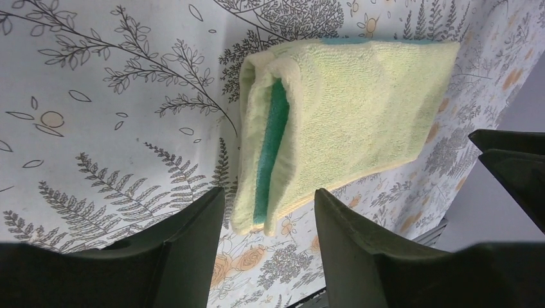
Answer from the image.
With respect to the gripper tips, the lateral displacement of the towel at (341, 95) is forty-nine millimetres to the right.
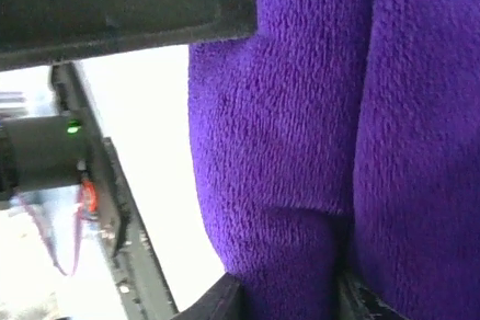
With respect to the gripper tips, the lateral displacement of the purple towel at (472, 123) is forty millimetres to the right.
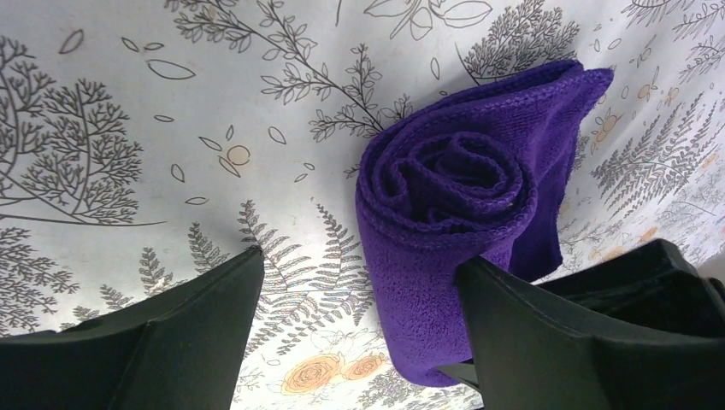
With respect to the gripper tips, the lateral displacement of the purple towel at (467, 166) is forty millimetres to the right.
